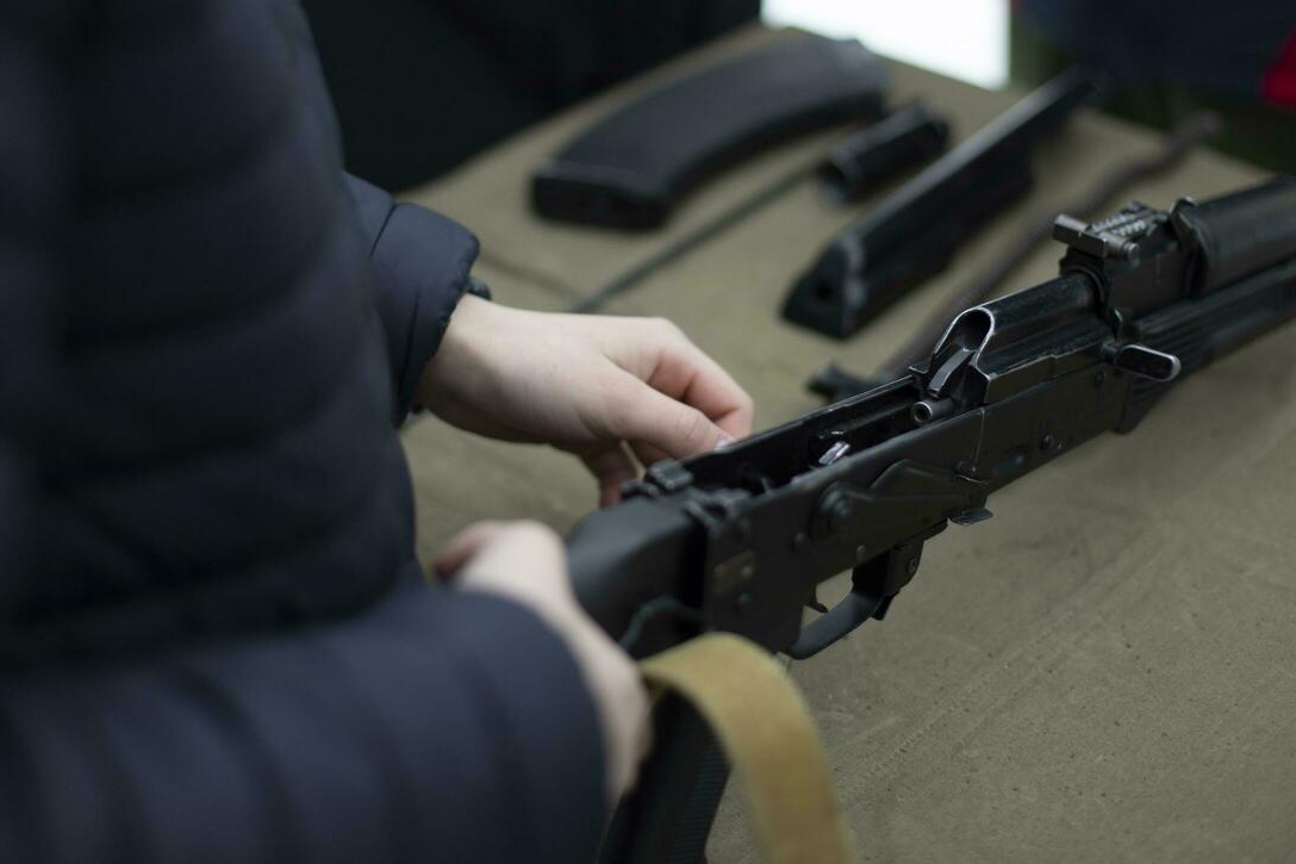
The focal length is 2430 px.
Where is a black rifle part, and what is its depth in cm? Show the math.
Position in the image: (1019, 255)
Opposite edges: (826, 398), (1217, 115)
Apparent size = √((1217 − 826)² + (398 − 115)²) = 483 px
True size ≈ 25.0 cm
Depth = focal length × true size ÷ apparent size = 2430 × 25.0 ÷ 483 = 125.8 cm
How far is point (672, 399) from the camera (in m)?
0.988
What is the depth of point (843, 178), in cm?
130.8
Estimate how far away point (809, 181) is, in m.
1.342
